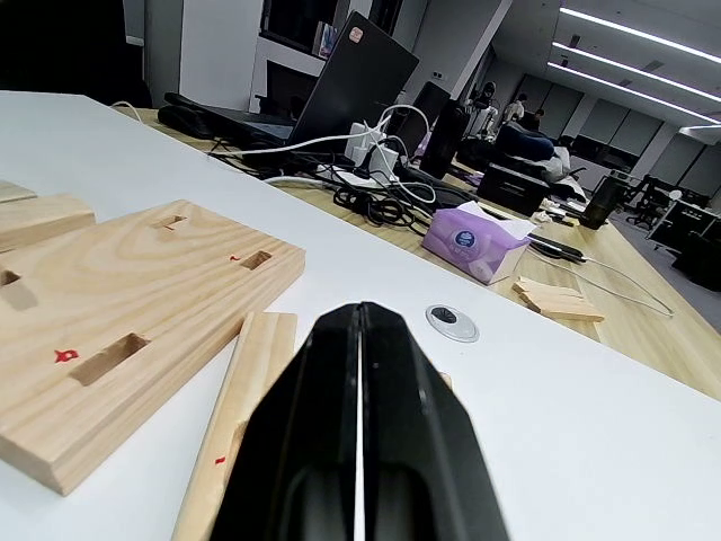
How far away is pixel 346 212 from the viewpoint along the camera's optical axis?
56.4cm

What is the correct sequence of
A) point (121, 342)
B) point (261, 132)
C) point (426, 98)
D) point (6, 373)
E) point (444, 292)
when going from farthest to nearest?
point (426, 98) > point (261, 132) > point (444, 292) > point (121, 342) > point (6, 373)

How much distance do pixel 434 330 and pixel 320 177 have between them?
40.4cm

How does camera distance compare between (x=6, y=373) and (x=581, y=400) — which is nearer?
(x=6, y=373)

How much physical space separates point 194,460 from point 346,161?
626mm

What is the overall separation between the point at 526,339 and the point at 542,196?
79.7cm

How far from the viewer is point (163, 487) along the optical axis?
15.4cm

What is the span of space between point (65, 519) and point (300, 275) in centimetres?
23.4

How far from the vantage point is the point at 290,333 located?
0.241 meters

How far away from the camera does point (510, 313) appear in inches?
16.25

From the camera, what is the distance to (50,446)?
0.429 ft

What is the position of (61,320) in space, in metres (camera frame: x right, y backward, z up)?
(-0.159, -0.181, -0.016)

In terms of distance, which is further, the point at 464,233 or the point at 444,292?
the point at 464,233

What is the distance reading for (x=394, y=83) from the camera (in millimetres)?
791

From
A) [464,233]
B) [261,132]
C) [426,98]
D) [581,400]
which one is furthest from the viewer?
[426,98]

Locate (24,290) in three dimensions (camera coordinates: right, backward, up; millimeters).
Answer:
(-188, -189, 0)

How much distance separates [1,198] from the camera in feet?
0.848

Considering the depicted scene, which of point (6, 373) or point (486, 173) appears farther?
point (486, 173)

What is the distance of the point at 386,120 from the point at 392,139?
5.1cm

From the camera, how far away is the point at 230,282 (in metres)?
0.253

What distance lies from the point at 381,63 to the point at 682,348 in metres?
0.731

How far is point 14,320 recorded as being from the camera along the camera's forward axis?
0.171 metres

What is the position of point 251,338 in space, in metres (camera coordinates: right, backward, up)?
(-0.071, -0.223, -0.032)
